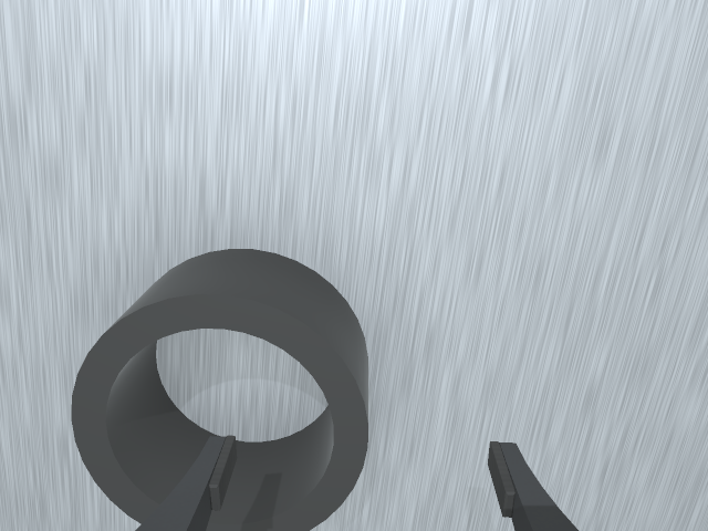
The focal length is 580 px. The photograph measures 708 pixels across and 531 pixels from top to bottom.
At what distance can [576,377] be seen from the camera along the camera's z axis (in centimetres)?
23.7

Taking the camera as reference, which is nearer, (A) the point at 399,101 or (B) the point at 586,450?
(A) the point at 399,101

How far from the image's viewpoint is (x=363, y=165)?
211 mm

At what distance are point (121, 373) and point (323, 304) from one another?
7.1 centimetres

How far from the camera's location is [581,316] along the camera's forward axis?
228 millimetres

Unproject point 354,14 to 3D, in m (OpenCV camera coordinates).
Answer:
(0.000, -0.085, 0.195)

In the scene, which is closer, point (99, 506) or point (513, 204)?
point (513, 204)

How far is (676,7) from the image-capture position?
19.2cm

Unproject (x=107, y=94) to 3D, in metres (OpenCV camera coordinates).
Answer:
(-0.087, -0.061, 0.205)

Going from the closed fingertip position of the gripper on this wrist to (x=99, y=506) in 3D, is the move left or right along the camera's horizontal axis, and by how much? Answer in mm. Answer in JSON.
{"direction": "left", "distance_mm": 118}

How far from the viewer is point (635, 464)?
24.9 centimetres

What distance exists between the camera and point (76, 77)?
203 mm

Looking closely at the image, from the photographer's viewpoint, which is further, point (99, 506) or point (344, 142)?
point (99, 506)

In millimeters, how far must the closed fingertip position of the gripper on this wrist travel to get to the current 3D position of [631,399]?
140

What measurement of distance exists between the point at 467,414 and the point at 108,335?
145mm

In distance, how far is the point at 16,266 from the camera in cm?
22.6

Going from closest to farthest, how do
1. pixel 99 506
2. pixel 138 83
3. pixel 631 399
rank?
1. pixel 138 83
2. pixel 631 399
3. pixel 99 506

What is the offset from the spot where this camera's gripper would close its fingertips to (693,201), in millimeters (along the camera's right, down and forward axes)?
(123, -73, 56)

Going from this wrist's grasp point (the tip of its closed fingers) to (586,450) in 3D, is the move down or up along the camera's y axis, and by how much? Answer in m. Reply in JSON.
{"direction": "down", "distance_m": 0.030}

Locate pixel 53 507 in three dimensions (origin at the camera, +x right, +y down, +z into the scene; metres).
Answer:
(-0.137, 0.110, 0.263)

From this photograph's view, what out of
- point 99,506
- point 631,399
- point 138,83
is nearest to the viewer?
point 138,83

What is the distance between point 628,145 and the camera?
0.207m

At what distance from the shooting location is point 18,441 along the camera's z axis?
0.252 metres

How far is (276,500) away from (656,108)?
0.195 meters

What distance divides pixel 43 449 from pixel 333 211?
0.549 ft

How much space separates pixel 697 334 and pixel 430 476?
12.4 centimetres
